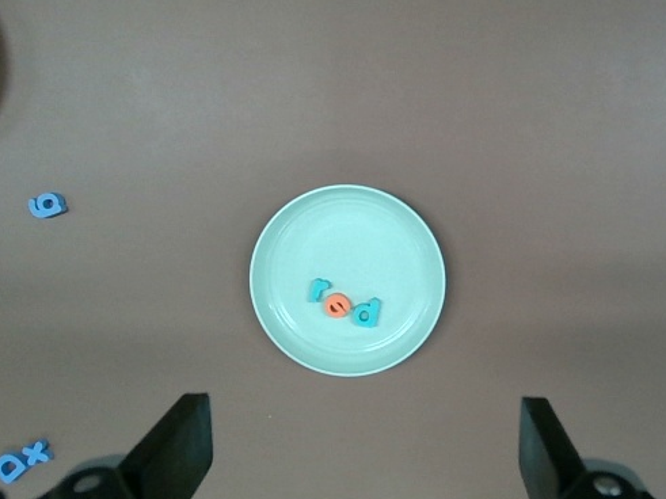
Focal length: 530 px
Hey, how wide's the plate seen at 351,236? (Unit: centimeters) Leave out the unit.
19.9
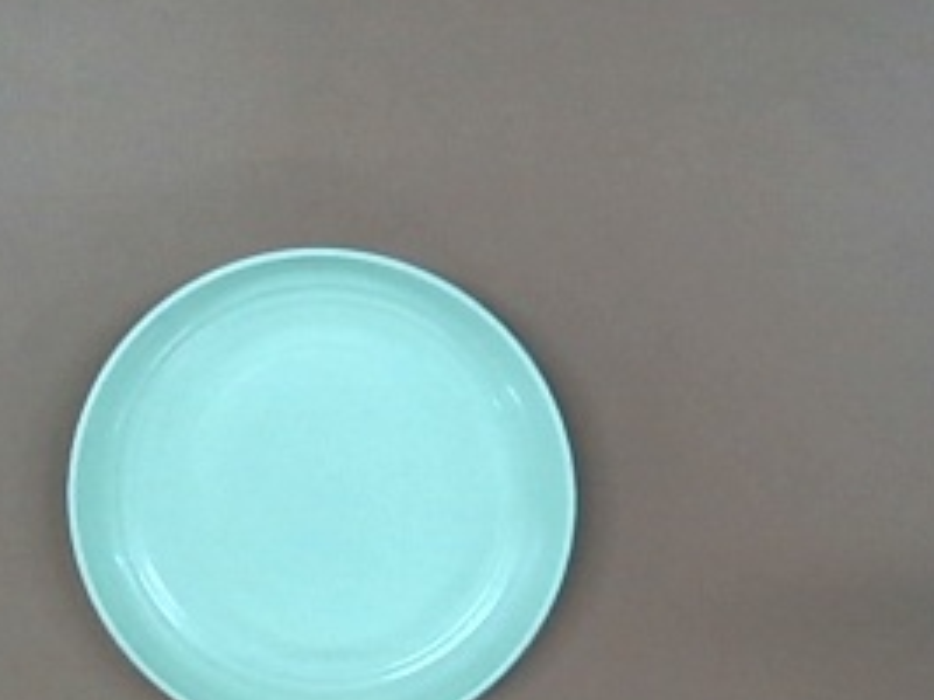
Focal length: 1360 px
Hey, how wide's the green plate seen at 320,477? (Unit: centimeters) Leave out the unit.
20.0
